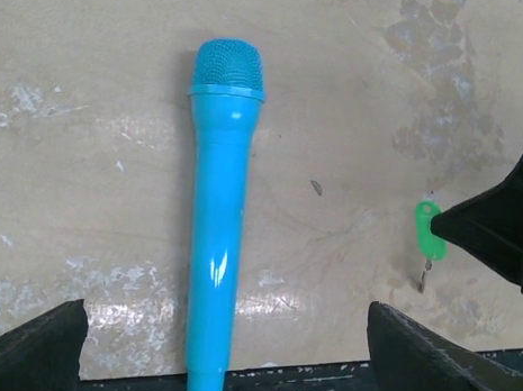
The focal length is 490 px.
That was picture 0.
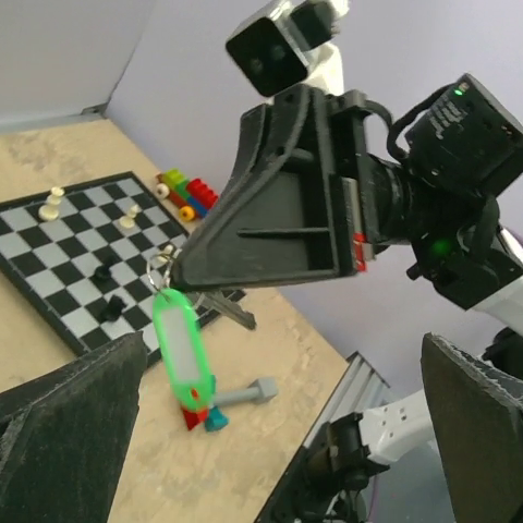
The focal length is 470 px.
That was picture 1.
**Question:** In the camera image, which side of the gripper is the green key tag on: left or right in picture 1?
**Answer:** Left.

